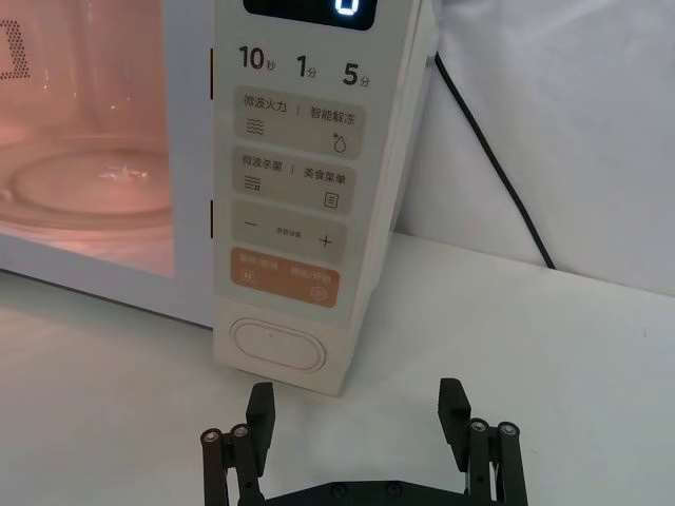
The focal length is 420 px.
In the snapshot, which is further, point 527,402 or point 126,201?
point 126,201

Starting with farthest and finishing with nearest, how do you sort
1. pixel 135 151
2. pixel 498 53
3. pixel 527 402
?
pixel 135 151 → pixel 498 53 → pixel 527 402

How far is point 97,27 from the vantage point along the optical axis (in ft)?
1.514

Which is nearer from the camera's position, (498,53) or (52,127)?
(498,53)

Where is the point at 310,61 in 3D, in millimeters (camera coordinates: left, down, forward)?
(12, -80, 168)

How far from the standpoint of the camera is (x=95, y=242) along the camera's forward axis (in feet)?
0.979

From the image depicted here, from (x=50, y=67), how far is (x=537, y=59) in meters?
0.517

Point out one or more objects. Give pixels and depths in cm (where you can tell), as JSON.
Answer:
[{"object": "black cable", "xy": [496, 169]}, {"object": "pill-shaped button", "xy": [274, 348], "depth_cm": 24.3}]

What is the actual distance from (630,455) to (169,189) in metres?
0.316

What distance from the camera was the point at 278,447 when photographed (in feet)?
0.757

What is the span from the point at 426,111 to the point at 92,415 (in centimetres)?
40.4

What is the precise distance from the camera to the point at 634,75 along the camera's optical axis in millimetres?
375

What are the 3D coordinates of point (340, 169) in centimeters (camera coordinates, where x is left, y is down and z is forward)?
(0.0, -4.0, 18.5)

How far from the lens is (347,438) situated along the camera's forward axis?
24.3 cm

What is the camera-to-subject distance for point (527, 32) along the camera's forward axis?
38.5 centimetres

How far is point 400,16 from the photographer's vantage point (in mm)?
154

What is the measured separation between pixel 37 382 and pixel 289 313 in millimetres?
161

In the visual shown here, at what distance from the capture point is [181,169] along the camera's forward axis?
0.205m
